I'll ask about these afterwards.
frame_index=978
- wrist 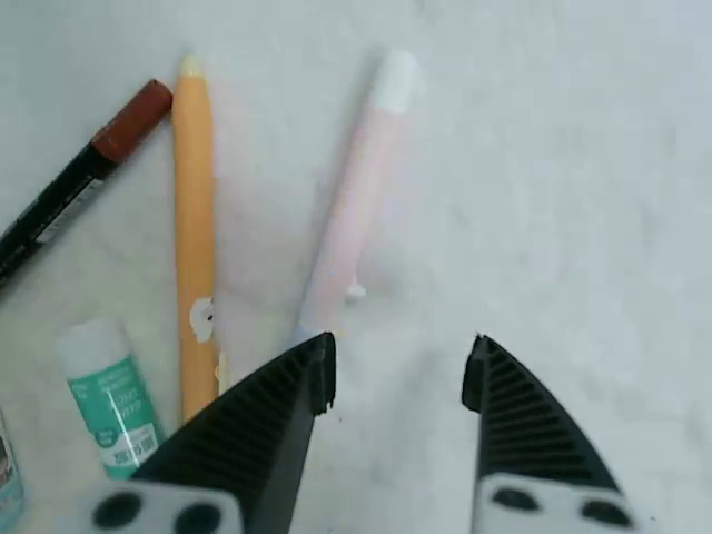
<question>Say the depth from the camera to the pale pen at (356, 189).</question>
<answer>0.171m.</answer>
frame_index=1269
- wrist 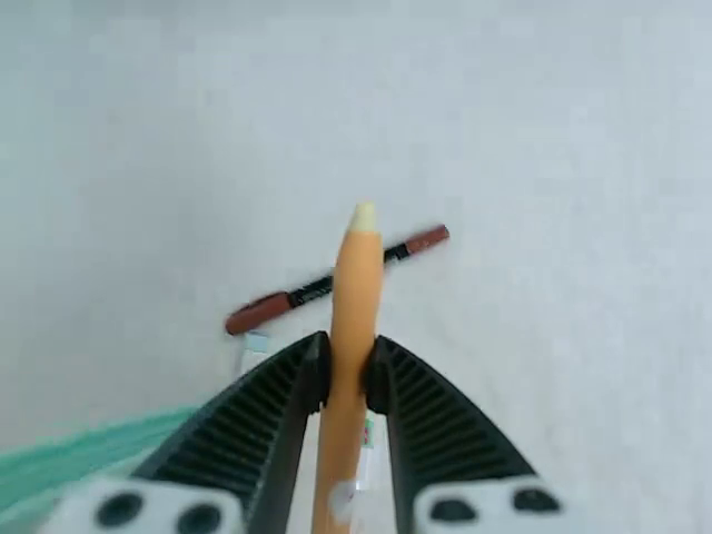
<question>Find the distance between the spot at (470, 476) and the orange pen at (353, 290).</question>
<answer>0.058m.</answer>
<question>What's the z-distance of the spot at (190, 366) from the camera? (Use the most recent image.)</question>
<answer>0.313m.</answer>
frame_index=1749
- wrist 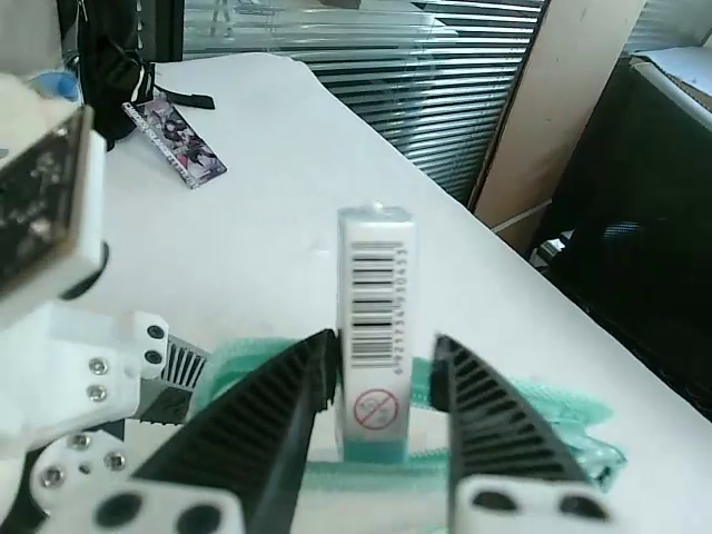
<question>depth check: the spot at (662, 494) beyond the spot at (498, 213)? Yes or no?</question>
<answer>No.</answer>
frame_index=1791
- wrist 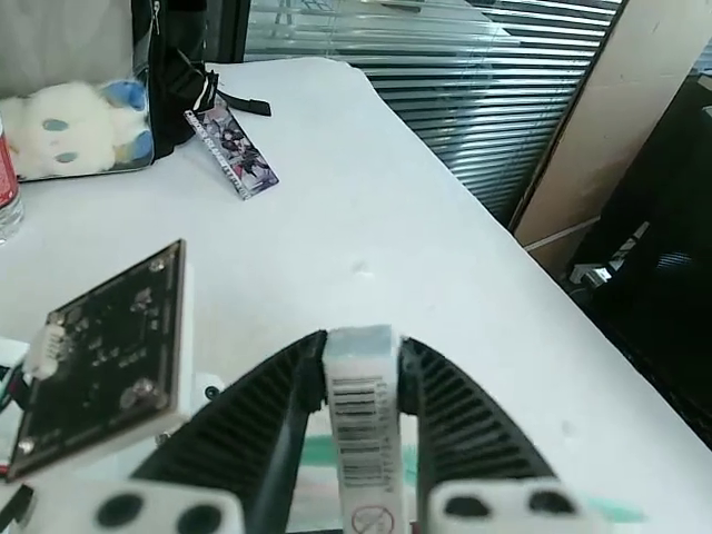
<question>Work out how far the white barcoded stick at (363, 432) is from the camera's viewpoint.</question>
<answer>0.129m.</answer>
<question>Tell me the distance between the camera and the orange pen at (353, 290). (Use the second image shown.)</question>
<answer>0.131m.</answer>
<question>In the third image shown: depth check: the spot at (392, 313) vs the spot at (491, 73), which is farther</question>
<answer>The spot at (491, 73).</answer>
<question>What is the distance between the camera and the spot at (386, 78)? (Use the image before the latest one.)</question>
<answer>0.944m.</answer>
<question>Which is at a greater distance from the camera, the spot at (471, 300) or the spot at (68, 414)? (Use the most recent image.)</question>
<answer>The spot at (471, 300).</answer>
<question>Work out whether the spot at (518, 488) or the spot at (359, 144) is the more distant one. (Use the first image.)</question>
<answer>The spot at (359, 144).</answer>
